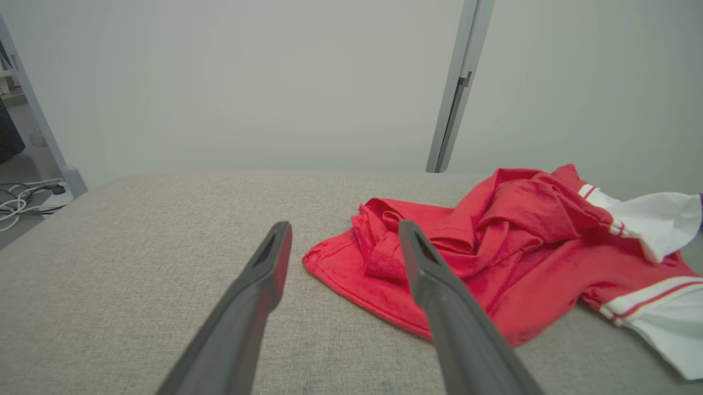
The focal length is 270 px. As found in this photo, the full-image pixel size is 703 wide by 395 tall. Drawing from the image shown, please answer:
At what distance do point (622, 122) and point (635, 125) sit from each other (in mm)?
47

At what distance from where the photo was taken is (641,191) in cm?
45.7

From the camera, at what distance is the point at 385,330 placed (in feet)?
0.636

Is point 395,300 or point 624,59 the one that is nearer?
point 395,300

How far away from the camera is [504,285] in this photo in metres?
0.213

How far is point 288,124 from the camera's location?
68.2 centimetres

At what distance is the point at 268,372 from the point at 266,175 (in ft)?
0.942

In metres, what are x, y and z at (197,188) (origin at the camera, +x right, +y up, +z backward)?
(-0.205, 0.004, -0.364)

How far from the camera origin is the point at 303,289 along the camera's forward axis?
22.0 cm

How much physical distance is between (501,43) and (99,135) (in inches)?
39.39

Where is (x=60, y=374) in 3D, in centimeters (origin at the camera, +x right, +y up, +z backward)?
(-18.1, -11.4, -15.7)

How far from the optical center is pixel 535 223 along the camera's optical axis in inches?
9.57

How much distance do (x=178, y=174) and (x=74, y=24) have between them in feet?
1.552

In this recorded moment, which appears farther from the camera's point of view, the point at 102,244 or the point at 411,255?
the point at 102,244

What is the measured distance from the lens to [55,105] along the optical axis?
0.607 m

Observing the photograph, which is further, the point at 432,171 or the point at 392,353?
the point at 432,171

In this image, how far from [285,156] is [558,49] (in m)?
0.725

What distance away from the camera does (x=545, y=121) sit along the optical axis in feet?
2.389

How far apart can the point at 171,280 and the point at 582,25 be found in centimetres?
92.4

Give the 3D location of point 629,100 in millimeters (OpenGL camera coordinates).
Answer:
(758, 252, -703)

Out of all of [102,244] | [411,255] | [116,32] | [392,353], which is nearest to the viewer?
[411,255]

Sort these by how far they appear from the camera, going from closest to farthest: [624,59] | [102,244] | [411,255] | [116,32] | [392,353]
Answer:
[411,255] → [392,353] → [102,244] → [116,32] → [624,59]

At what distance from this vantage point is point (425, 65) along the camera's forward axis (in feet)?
2.084
